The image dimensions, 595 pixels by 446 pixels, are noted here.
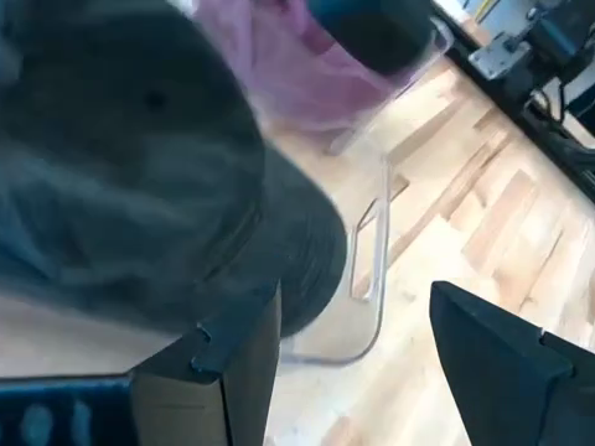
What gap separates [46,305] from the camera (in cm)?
25.7

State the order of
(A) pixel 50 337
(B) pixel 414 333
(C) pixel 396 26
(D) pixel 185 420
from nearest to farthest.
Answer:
(D) pixel 185 420
(C) pixel 396 26
(A) pixel 50 337
(B) pixel 414 333

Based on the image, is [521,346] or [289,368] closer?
[521,346]

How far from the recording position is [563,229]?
1.652ft

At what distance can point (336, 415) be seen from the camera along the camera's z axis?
288 millimetres

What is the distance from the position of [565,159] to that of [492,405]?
622mm

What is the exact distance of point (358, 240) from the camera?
37.1 centimetres

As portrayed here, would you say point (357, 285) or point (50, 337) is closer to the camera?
point (50, 337)

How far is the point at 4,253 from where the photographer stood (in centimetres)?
23.0

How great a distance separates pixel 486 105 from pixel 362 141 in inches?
10.57

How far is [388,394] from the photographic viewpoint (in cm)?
30.9

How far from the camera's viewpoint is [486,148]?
1.727ft

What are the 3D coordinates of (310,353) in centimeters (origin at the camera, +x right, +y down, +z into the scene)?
(1.0, 9.9, 30.3)

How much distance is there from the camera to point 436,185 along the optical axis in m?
0.45

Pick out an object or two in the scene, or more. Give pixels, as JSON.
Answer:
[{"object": "hat", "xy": [86, 161]}]

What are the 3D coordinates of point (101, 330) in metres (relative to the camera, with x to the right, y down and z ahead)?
(-0.124, 0.068, 0.261)

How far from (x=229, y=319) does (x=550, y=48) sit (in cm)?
59.8

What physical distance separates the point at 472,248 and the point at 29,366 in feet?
1.30
